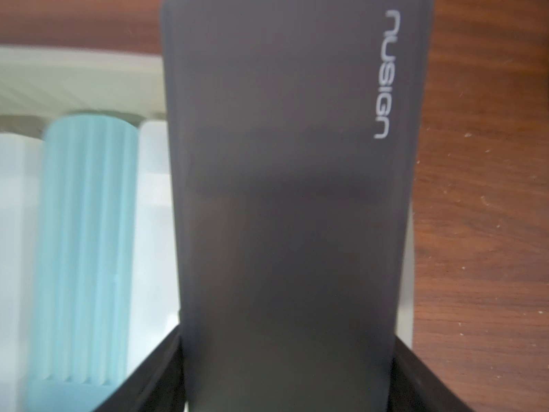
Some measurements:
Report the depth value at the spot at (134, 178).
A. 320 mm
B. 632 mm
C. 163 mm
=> C
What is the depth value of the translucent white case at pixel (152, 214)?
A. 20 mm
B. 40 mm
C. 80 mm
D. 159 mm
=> D
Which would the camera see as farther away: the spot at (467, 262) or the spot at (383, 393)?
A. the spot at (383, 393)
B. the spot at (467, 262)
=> B
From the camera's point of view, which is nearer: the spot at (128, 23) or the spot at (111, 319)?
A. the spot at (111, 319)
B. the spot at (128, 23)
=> A
